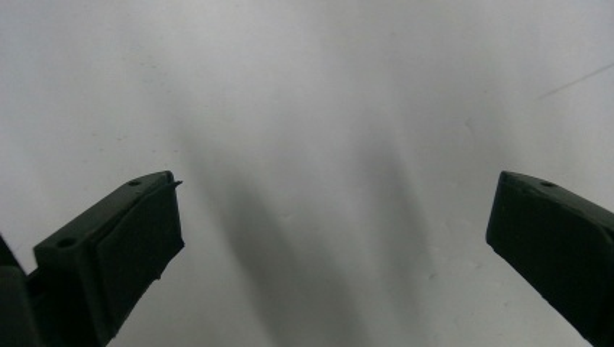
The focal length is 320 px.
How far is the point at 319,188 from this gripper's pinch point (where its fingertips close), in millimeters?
11

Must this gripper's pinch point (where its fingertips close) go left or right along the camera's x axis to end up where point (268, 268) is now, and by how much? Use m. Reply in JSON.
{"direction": "left", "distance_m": 0.024}

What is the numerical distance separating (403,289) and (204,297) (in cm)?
8.2

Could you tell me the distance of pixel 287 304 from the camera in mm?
130

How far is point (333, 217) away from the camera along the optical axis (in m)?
0.125

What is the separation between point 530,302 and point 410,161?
0.267 ft

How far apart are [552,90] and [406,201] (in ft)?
0.229

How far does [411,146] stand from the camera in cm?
12.1

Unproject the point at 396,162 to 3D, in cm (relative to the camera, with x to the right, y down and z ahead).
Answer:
(3.5, -0.4, 12.2)

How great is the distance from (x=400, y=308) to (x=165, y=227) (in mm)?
100

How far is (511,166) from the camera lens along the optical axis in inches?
4.86

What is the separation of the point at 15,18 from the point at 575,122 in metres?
0.210

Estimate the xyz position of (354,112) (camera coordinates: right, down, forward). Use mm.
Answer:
(18, -23, 119)

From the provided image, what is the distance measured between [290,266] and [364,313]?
3.7 cm

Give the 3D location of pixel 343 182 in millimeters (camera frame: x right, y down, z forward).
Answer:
(15, 4, 123)

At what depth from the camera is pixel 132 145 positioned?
11.8cm

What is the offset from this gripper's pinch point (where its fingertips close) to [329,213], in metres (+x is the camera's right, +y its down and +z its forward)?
(0.000, 0.009, 0.012)

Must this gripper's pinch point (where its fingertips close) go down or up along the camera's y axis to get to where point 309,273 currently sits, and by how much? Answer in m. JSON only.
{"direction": "down", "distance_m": 0.034}

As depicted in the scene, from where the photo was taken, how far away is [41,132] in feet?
0.382

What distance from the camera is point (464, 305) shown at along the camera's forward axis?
13.1 cm

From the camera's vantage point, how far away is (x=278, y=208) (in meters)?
0.123

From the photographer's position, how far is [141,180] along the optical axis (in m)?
0.083
